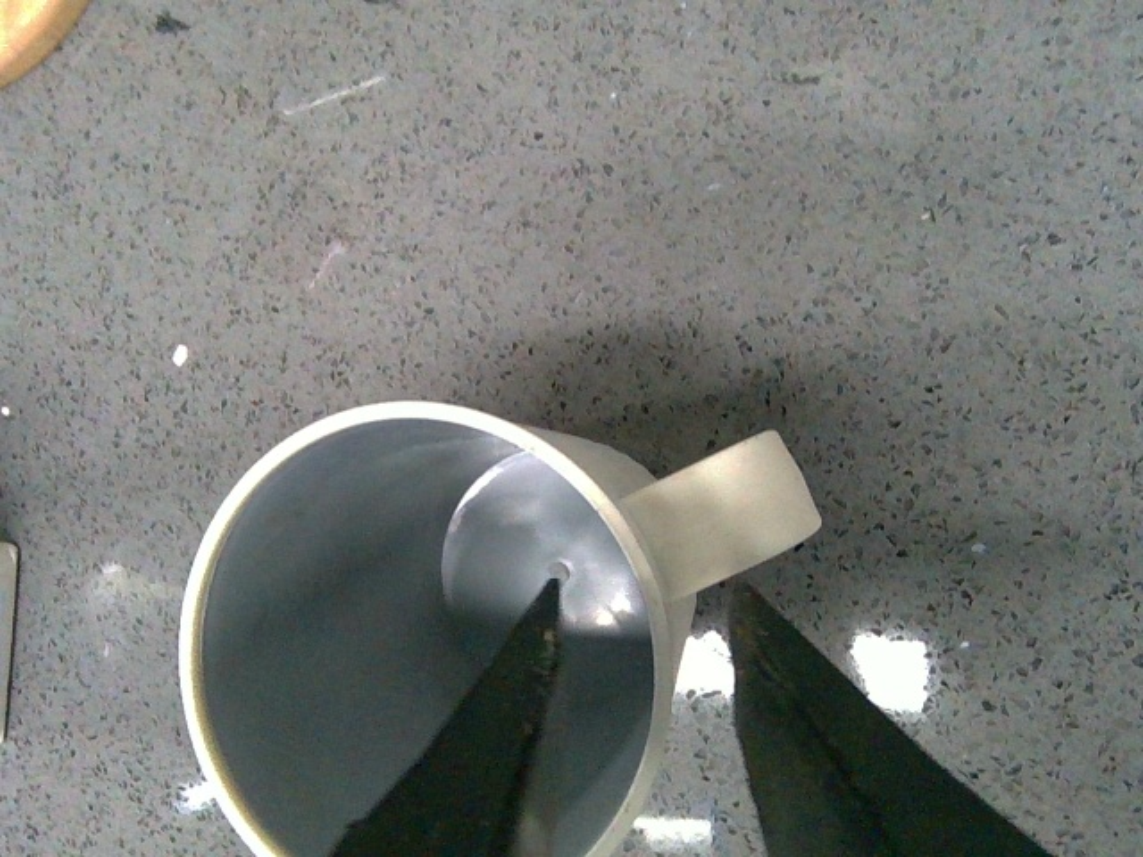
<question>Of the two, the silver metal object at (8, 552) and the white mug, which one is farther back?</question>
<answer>The silver metal object.</answer>
